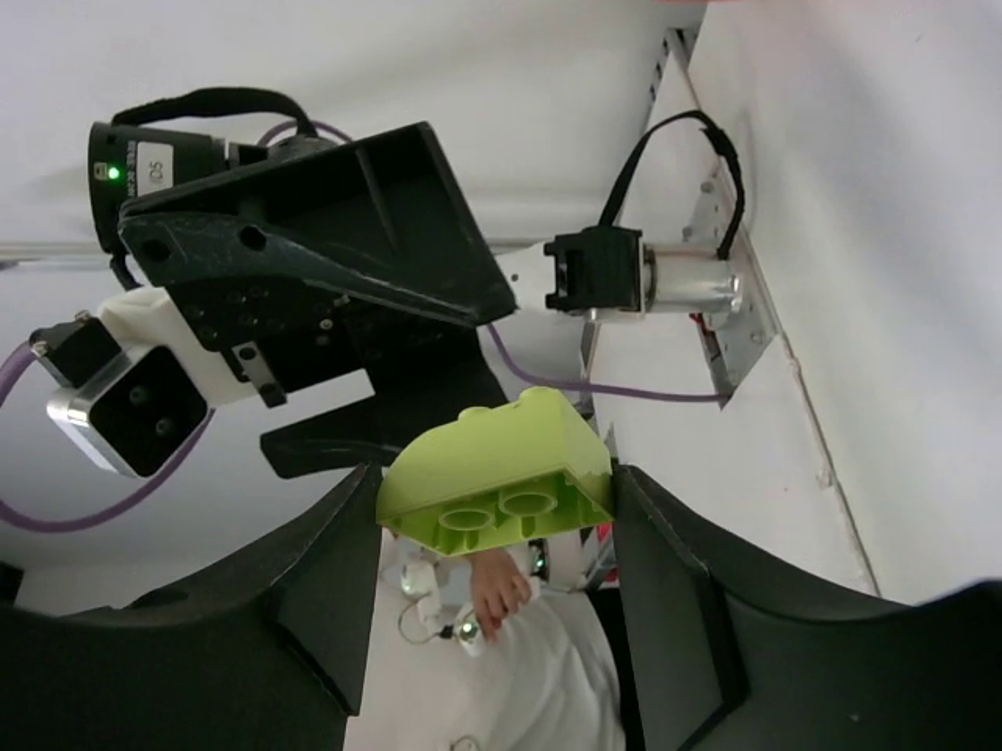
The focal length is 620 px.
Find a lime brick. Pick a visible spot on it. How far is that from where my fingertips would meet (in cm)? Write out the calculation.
Where the fingertips would meet: at (500, 473), depth ≈ 14.9 cm
Lime brick: at (498, 470), depth ≈ 12.7 cm
Forward = object depth − fingertip depth = 12.7 − 14.9 = -2.2 cm
Right of the fingertips ≈ 0.0 cm
Down from the fingertips ≈ -0.4 cm
Total distance = √(forward² + right² + down²) = √((-2.2)² + 0.0² + (-0.4)²) = 2.2 cm
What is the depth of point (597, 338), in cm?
109.8
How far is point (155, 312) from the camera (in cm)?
23.0
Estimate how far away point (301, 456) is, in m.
0.25
